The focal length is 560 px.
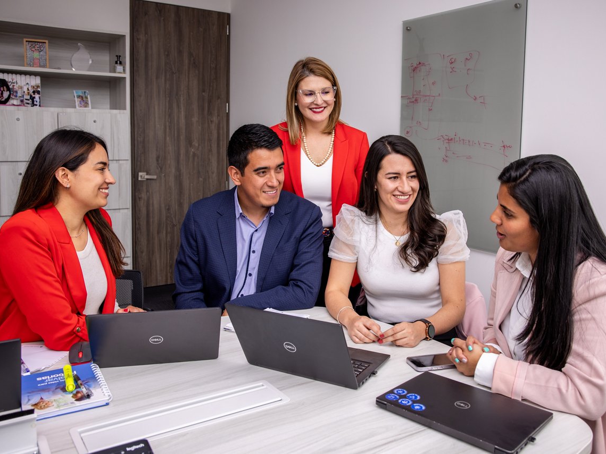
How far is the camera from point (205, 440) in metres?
1.26

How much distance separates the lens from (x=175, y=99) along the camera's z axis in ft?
18.2

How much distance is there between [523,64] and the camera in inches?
118

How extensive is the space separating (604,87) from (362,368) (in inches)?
76.8

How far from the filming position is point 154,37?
212 inches

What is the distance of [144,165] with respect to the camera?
5.47 meters

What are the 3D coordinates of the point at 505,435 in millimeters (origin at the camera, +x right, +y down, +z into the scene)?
(451, 463, 1230)

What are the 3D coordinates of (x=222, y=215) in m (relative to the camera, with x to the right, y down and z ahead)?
(-0.36, -0.05, 2.52)

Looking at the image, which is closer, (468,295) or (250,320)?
(250,320)

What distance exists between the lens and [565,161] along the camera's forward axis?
1.55 metres

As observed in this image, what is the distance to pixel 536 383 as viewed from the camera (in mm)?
1438

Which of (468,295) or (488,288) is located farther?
(488,288)

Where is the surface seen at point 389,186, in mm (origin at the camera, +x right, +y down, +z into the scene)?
(360, -169, 2306)

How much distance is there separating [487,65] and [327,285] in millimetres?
1752

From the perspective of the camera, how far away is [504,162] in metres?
3.15

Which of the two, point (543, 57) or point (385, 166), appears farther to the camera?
point (543, 57)

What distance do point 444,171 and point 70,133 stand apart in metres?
2.27

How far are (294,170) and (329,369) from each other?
1.57 m

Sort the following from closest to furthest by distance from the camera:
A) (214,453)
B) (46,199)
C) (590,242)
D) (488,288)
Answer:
(214,453)
(590,242)
(46,199)
(488,288)

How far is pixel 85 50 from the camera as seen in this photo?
495 centimetres

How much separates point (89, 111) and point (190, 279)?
110 inches

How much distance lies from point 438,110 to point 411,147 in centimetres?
135

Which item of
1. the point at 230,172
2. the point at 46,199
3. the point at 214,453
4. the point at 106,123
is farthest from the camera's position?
the point at 106,123
